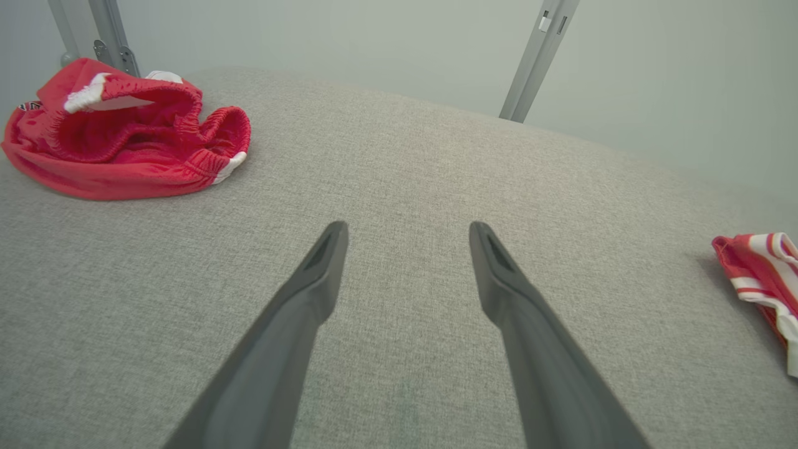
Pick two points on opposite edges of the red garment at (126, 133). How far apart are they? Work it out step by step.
Physical span ~ 7.9 cm
Opposite edges: (116, 199), (136, 78)
Apparent span = sqrt((136 - 116)**2 + (199 - 78)**2) = 123 px
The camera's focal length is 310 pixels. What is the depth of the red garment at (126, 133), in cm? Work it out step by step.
Depth = focal length * physical span / apparent span = 310 * 7.9 / 123 = 19.9 cm
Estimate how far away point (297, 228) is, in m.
0.20
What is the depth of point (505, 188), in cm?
28.3
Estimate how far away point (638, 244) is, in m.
0.26
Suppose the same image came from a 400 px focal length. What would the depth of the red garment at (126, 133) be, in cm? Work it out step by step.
Depth = focal length * physical span / apparent span = 400 * 7.9 / 123 = 25.7 cm
